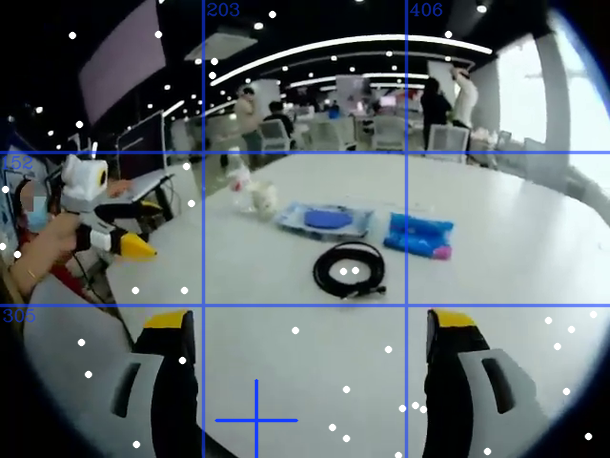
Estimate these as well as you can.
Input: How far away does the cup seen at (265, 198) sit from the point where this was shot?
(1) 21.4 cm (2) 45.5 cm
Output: 2
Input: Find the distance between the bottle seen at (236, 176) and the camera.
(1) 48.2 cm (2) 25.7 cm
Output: 1
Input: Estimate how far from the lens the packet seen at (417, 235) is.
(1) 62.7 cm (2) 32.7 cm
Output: 2
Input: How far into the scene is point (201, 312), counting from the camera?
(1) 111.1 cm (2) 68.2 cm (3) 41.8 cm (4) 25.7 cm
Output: 4
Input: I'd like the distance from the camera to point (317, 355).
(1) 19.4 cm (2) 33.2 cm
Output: 1
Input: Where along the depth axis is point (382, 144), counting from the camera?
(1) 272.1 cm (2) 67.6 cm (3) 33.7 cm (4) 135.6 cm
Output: 1
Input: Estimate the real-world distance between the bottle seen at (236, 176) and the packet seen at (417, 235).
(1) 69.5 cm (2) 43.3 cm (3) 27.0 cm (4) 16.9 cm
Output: 2
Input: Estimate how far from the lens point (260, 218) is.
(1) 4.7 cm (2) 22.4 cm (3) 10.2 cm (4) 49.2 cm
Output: 4
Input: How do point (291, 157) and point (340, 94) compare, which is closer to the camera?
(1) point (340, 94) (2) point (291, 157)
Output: 2
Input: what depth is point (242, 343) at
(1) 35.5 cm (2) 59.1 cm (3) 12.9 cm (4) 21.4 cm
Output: 4
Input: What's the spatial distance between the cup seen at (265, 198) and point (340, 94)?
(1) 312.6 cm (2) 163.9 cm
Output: 1
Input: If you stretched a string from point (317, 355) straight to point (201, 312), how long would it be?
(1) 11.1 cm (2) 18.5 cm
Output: 2
